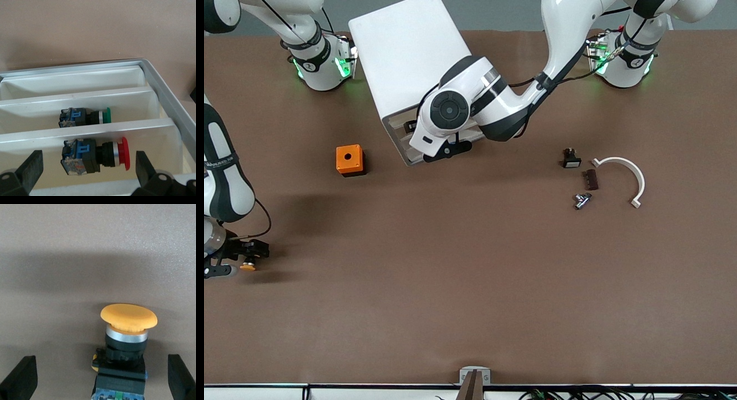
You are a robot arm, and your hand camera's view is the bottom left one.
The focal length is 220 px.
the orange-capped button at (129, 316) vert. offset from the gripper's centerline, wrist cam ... 33mm up
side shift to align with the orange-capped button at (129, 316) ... 19mm right
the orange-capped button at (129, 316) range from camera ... 157mm
